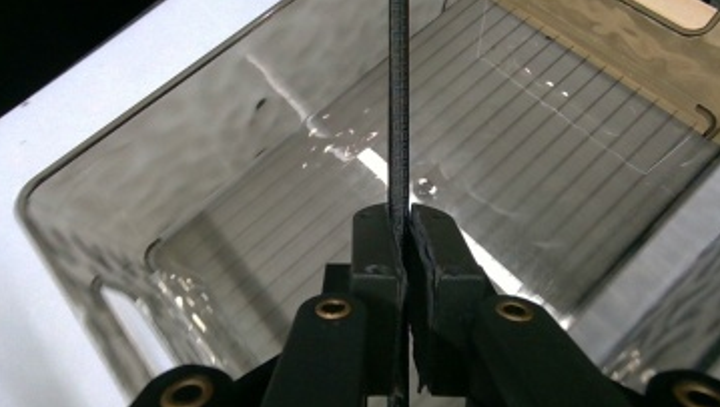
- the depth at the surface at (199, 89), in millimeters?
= 176
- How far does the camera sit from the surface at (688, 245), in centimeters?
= 19.1
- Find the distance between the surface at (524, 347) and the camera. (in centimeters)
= 6.1
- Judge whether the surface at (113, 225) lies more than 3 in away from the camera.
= yes
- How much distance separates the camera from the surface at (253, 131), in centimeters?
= 21.7
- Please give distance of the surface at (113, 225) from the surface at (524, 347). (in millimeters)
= 188
